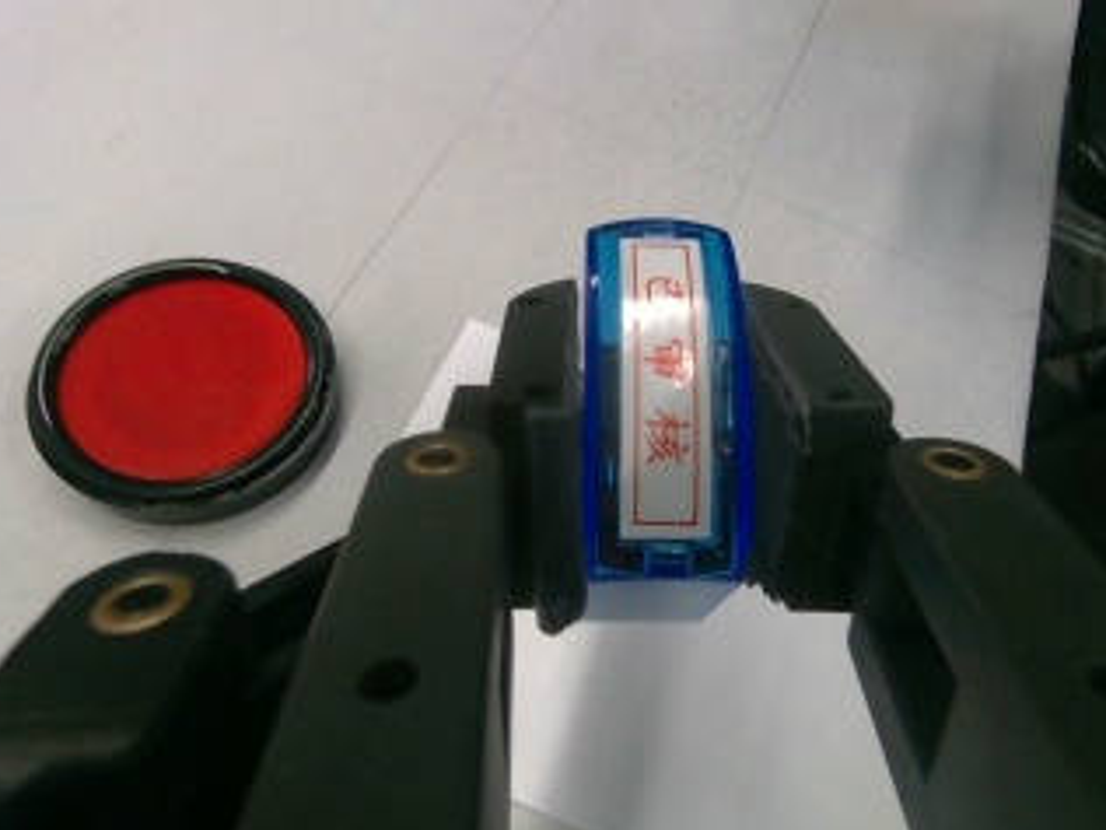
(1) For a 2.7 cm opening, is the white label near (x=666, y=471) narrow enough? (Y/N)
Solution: Y.
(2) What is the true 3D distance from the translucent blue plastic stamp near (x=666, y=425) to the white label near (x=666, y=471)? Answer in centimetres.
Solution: 0.6
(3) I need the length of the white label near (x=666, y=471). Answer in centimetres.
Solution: 4.1
